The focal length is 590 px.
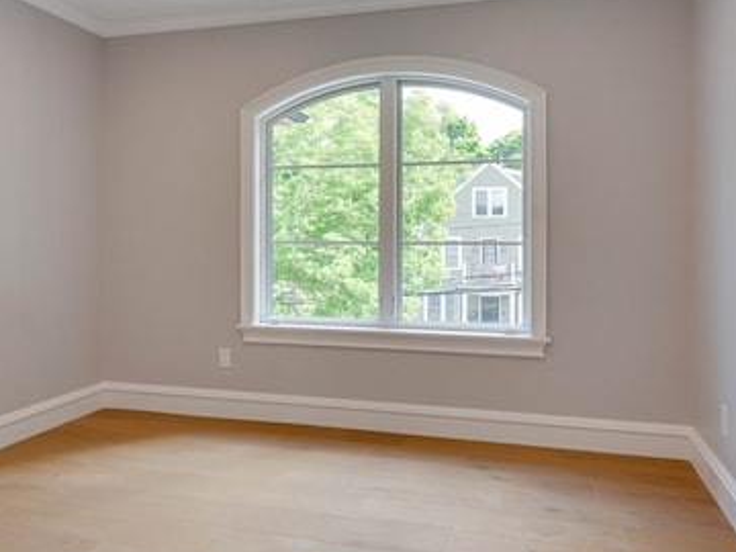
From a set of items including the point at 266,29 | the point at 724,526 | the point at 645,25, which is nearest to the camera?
the point at 724,526

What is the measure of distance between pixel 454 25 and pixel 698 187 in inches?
63.0

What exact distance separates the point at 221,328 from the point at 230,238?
60 centimetres

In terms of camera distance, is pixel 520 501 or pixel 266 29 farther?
pixel 266 29

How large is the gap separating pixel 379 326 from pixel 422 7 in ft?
6.42

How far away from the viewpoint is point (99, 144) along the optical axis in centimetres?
396

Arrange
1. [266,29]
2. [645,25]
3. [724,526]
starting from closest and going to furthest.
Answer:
[724,526], [645,25], [266,29]

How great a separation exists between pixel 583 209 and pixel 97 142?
3.18m

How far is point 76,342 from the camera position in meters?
3.88

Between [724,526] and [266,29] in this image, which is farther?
[266,29]

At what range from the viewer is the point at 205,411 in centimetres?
394

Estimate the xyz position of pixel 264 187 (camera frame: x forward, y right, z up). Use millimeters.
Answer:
(3884, -694, 603)

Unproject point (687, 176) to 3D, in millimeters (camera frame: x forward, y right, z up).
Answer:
(3118, 1696, 535)

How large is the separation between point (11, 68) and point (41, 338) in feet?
5.27

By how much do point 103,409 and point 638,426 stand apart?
11.0 feet

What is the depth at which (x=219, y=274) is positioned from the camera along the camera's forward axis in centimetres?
387

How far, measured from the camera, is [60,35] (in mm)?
3575

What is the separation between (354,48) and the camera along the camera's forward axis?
3.55 meters

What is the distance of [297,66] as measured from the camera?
3.64 m

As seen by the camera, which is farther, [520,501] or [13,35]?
[13,35]

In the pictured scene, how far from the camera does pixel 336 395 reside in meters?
3.73

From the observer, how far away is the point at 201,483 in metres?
2.92

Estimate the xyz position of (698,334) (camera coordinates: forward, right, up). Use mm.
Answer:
(3078, 1687, -287)
